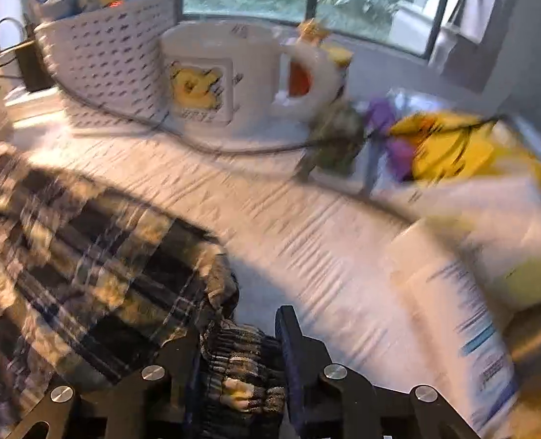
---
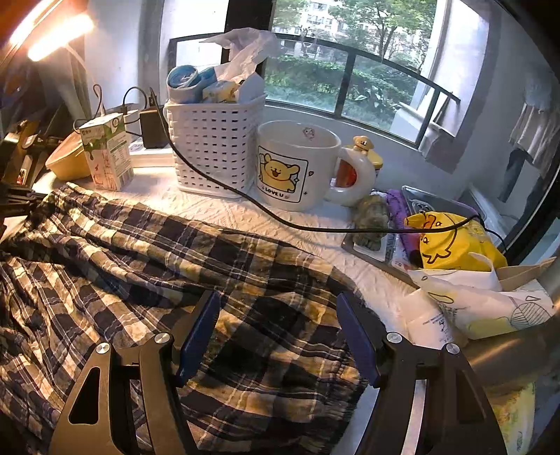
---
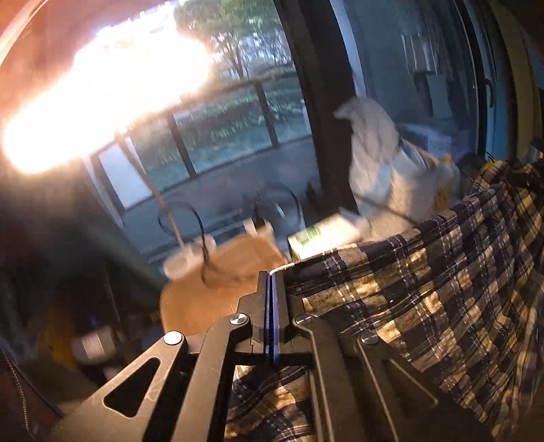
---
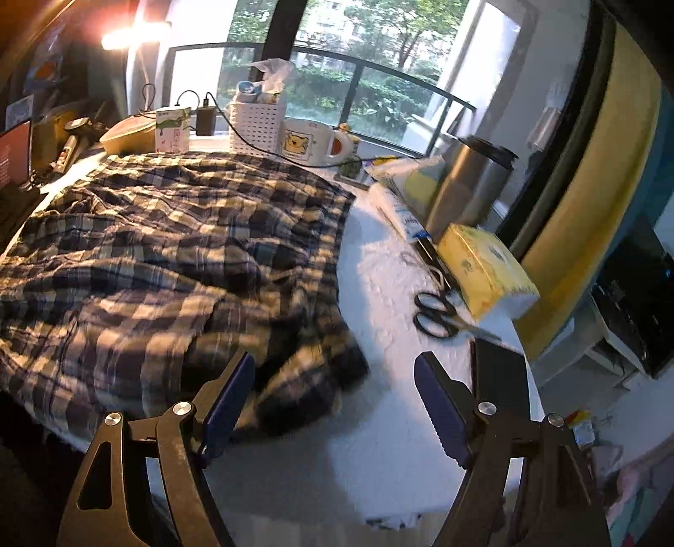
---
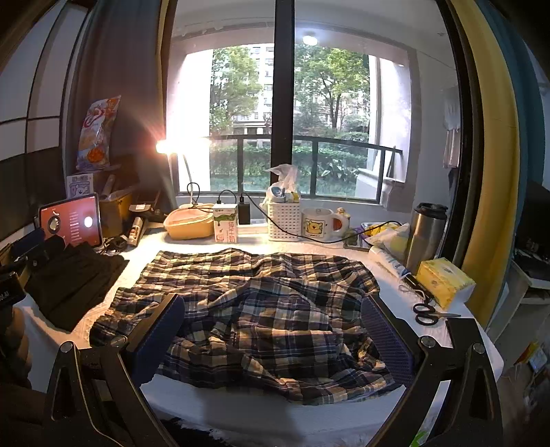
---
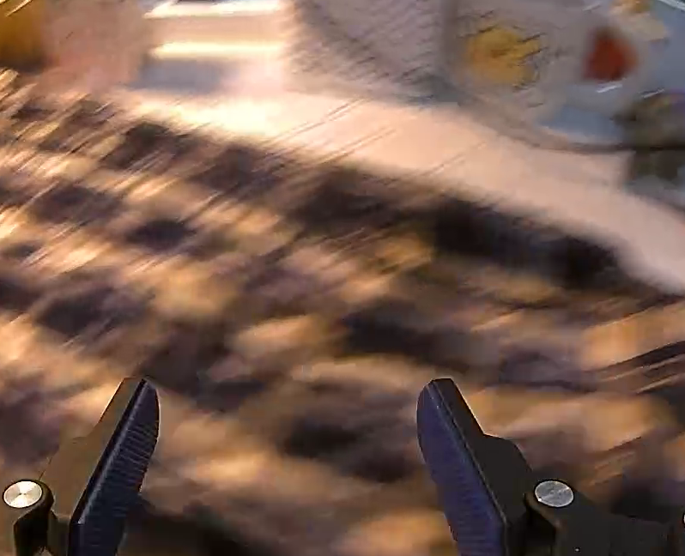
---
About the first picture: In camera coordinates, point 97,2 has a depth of 146 millimetres.
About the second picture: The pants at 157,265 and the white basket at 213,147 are 133 millimetres apart.
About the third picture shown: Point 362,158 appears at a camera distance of 273 millimetres.
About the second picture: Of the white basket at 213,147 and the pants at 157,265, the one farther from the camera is the white basket.
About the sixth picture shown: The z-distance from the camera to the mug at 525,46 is 274 millimetres.
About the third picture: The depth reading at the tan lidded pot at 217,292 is 218 millimetres.
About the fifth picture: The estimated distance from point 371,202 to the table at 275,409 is 2354 millimetres.
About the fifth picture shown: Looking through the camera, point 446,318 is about 281 millimetres away.
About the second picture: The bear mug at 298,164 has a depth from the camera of 207 millimetres.
